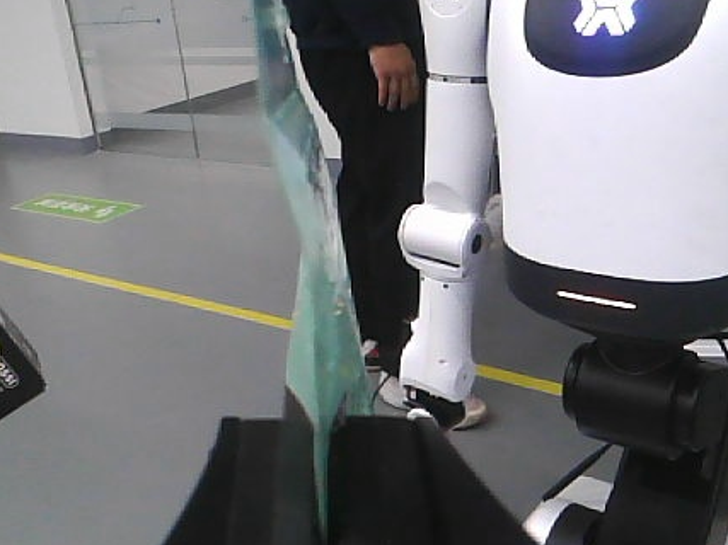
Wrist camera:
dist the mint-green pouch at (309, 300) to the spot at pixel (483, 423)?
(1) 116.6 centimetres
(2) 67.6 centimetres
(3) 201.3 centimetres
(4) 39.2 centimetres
(3) 201.3 centimetres
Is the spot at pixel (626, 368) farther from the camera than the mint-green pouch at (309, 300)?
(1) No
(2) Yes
(2) Yes
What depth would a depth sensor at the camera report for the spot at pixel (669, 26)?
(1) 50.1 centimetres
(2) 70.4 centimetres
(2) 70.4 centimetres
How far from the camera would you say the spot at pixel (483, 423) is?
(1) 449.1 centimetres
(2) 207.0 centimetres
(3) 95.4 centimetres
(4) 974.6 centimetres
(2) 207.0 centimetres
